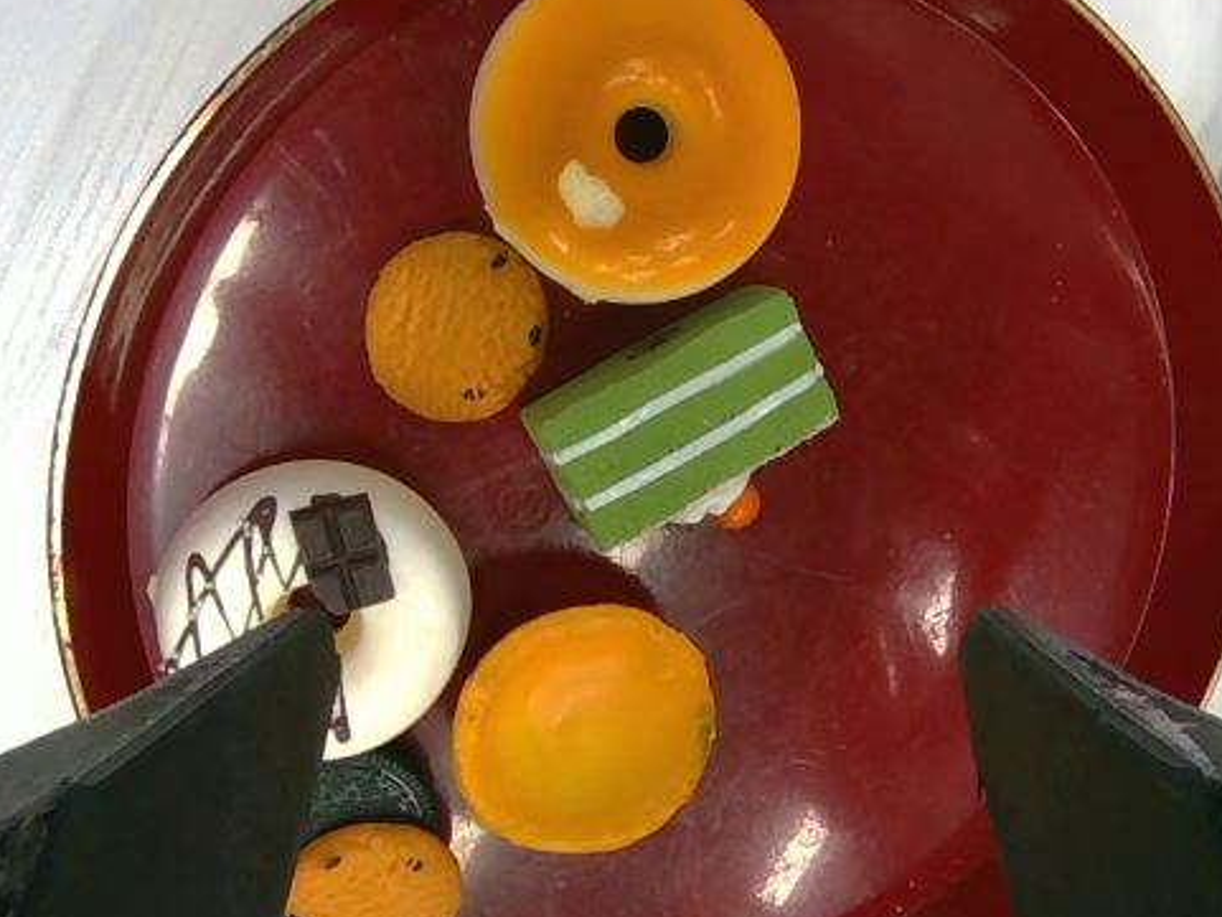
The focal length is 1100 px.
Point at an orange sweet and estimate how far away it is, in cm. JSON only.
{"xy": [631, 100], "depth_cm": 22.4}
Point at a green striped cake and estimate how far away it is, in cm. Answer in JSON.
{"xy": [654, 435], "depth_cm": 24.4}
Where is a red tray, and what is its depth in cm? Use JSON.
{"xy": [1004, 260], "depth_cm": 28.8}
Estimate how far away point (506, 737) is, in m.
0.25
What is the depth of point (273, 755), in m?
0.12
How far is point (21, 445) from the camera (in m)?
0.24
